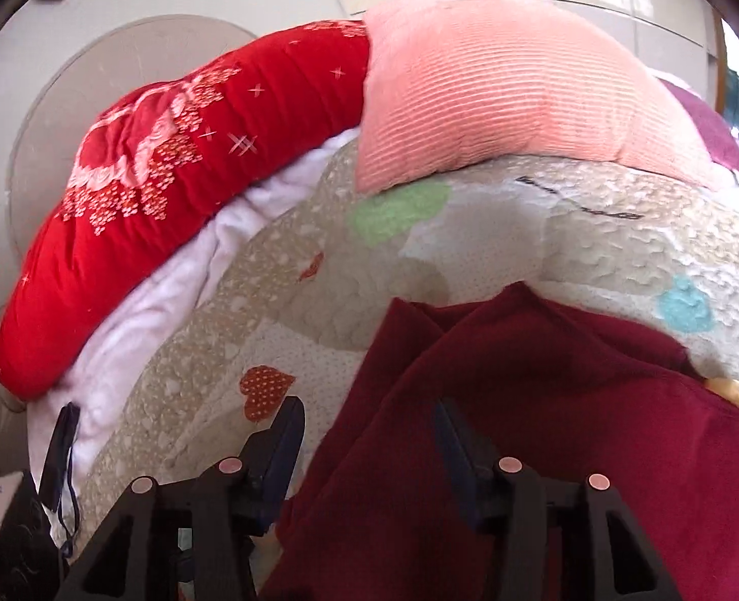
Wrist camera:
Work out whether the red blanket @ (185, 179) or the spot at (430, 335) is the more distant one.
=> Probably the red blanket @ (185, 179).
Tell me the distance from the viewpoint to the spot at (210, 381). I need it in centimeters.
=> I'd say 21.9 centimeters.
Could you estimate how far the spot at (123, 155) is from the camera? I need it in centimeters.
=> Looks like 26.9 centimeters.
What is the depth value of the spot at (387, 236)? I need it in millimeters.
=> I'd say 250 millimeters.
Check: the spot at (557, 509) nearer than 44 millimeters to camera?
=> no
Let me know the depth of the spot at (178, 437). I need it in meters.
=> It's 0.194 meters away.
